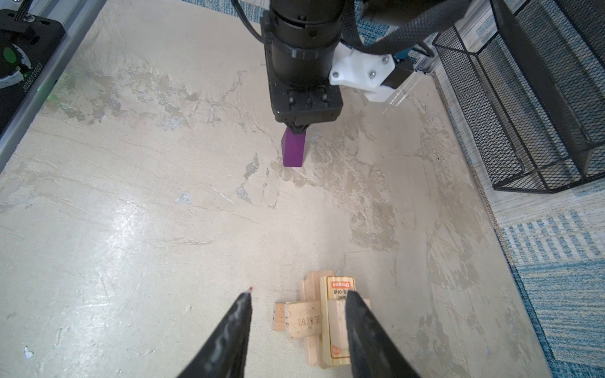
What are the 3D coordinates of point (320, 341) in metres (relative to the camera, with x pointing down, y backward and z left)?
(0.130, -0.190, -0.019)

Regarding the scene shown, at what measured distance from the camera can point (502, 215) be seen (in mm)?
417

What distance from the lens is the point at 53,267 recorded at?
204 millimetres

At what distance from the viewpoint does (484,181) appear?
44.4 cm

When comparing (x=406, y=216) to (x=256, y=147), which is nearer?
(x=256, y=147)

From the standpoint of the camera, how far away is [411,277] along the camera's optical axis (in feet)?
1.01

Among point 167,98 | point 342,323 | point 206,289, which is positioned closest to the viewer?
point 342,323

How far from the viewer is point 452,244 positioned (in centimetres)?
35.5

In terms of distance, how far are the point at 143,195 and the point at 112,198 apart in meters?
0.03

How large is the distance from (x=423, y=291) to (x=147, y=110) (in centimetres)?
45.6

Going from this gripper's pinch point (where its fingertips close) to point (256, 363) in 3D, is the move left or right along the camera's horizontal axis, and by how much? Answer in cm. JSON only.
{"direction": "left", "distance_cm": 4.2}

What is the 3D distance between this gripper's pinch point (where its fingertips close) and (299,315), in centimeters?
10.1

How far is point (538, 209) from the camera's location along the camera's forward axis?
0.37 meters

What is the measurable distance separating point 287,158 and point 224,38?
0.27m

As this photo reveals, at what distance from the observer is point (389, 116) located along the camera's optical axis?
44.5 cm

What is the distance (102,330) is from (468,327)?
0.44 meters

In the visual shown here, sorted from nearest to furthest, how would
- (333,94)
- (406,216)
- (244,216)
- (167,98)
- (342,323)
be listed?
(342,323), (333,94), (244,216), (167,98), (406,216)

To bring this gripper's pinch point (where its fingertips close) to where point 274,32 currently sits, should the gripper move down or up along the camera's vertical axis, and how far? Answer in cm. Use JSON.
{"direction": "up", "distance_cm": 16.1}

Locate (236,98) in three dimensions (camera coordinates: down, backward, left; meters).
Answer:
(-0.133, -0.347, 0.102)

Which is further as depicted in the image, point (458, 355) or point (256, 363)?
point (458, 355)

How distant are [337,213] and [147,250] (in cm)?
23.8

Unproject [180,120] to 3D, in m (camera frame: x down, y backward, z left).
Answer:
(-0.088, -0.304, 0.169)

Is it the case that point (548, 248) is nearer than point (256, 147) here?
No

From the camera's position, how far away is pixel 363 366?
75 millimetres

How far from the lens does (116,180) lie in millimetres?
249

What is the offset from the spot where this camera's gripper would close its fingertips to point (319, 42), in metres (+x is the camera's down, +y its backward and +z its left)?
(-0.152, -0.066, -0.016)

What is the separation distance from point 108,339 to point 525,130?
0.66 metres
